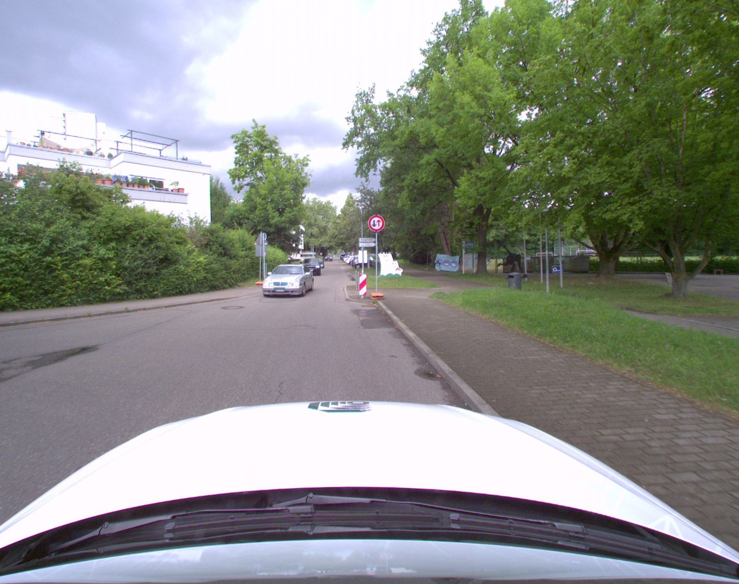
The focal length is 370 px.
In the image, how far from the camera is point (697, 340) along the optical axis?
5.53 metres

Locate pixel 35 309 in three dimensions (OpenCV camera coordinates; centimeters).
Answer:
(-953, 52, 985)

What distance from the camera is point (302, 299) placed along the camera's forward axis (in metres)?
14.2

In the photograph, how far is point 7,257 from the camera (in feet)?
30.6

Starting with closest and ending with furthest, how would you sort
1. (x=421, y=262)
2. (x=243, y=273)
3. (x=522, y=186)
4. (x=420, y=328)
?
(x=420, y=328) → (x=522, y=186) → (x=243, y=273) → (x=421, y=262)

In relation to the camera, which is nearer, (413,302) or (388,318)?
(388,318)

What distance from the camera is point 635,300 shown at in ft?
51.4

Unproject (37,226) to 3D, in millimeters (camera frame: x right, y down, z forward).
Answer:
(-9678, -1854, 9853)

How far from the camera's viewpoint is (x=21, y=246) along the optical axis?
9.60 m

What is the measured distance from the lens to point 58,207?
11041 mm

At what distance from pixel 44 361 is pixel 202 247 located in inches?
492

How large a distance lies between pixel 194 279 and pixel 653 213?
18175mm

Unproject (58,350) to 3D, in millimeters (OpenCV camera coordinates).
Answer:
(-5371, 1007, 6049)

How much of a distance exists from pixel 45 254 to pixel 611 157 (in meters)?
21.0

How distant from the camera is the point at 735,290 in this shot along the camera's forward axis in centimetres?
1940

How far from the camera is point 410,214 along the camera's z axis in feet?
94.1

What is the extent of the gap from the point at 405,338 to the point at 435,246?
129 ft

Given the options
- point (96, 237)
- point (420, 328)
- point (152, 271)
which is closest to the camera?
point (420, 328)

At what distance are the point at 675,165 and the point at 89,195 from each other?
21.8 m

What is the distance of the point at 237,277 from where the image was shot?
19.5 metres

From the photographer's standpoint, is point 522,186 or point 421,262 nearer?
point 522,186

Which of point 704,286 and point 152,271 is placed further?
point 704,286

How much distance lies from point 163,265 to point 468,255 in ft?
83.5
